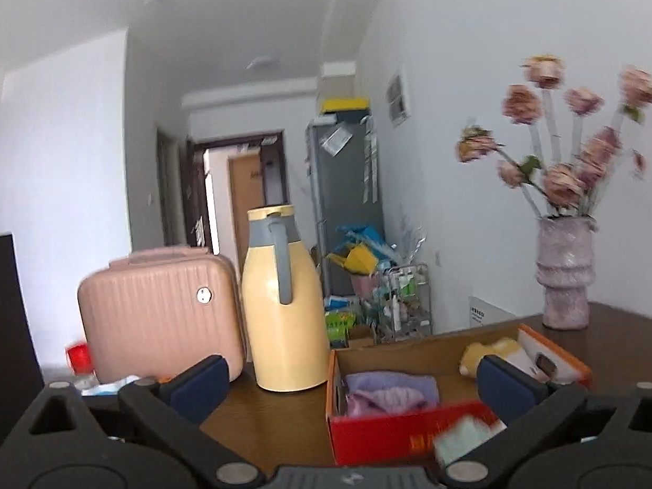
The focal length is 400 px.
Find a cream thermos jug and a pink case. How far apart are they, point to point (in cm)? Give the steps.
Cream thermos jug: pixel (282, 288), depth ≈ 59.4 cm
Pink case: pixel (161, 309), depth ≈ 62.3 cm
Offset in the image plane ≈ 22.7 cm
Depth offset = 62.3 − 59.4 = 2.9 cm
Total distance = √(offset in the image plane² + depth offset²) = √(22.7² + 2.9²) = 22.9 cm
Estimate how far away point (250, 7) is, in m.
2.527
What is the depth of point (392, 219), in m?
3.107
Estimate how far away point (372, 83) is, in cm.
309.4
